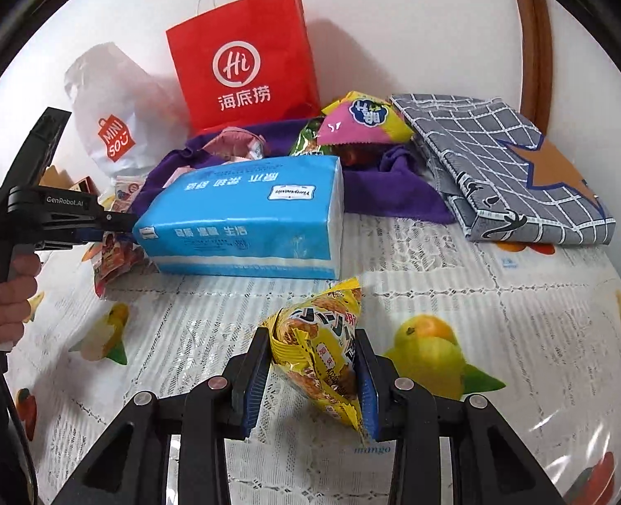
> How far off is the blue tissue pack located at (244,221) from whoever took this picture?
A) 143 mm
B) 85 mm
A)
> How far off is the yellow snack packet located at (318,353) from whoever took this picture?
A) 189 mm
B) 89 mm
B)
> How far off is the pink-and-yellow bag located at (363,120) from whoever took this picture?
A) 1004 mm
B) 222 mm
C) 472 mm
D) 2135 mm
B)
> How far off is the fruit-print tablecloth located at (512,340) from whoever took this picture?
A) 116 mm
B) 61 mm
A)
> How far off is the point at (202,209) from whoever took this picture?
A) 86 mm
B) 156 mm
B)
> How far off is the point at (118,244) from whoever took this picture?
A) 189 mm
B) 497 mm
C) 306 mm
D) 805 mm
A)
